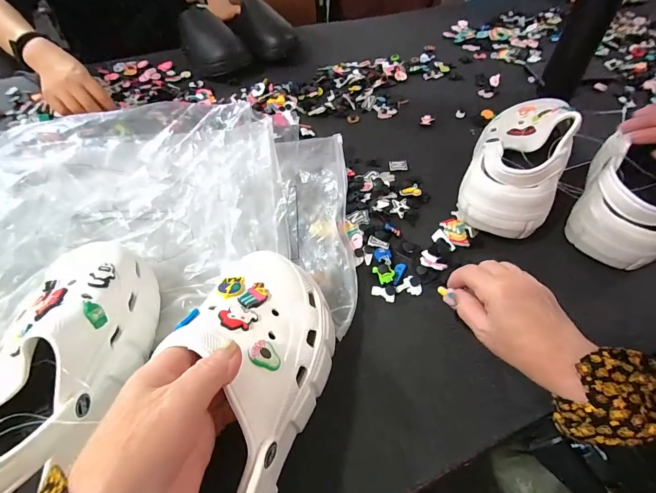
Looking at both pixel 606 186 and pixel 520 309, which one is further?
pixel 606 186

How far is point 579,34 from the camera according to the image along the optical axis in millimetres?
607

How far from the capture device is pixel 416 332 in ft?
1.228

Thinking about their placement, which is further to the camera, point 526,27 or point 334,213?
point 526,27

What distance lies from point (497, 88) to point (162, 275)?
708mm

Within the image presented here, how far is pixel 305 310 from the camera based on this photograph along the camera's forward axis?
0.308 metres

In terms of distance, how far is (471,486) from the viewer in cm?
63.4

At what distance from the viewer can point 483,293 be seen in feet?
1.028

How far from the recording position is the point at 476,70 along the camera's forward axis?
0.768m

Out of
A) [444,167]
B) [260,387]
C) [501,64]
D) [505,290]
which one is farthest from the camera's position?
[501,64]

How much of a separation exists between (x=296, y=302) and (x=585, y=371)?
226 millimetres

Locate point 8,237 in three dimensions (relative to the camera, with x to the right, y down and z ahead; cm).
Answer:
(-32.2, -1.0, 35.4)

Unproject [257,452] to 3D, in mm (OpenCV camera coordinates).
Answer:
(-44, 129, 220)

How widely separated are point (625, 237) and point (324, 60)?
3.232 feet

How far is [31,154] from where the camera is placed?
41.5 cm

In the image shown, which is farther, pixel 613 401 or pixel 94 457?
pixel 613 401

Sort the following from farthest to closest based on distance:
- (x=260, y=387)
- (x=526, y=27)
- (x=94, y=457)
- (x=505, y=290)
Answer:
(x=526, y=27)
(x=505, y=290)
(x=260, y=387)
(x=94, y=457)

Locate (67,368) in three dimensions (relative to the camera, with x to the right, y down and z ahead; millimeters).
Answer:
(-179, 84, 241)

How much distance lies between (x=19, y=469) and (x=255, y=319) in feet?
0.518

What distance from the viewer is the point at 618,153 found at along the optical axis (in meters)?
0.408

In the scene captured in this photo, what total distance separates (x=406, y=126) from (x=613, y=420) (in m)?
0.515

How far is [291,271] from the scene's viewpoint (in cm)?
32.0

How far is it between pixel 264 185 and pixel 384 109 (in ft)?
1.058
